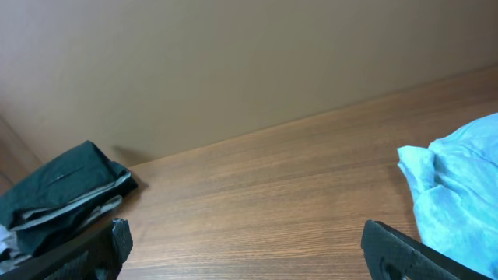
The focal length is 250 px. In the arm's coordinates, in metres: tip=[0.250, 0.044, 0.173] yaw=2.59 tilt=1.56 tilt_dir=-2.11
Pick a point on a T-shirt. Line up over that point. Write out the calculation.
T-shirt: pixel (460, 187)
Going straight down, the gripper lands: below the picture
Gap right in the picture ≈ 0.176 m
Gap up in the picture ≈ 0.152 m
Picture right, in the arm's axes = (cos(yaw), sin(yaw)) = (cos(2.59), sin(2.59)) = (-0.852, 0.524)
Picture up, in the arm's axes = (-sin(yaw), cos(yaw)) = (-0.524, -0.852)
Move = gap right × picture right + gap up × picture up = 0.176 × (-0.852, 0.524) + 0.152 × (-0.524, -0.852) = (-0.230, -0.037) m
Target = tip + move = (0.250, 0.044) + (-0.230, -0.037) = (0.020, 0.007) m
Length of the move = √((-0.230)² + (-0.037)²) = 0.233 m
Lined up already (within 0.02 m)? 0.233 ≥ 0.02, so no
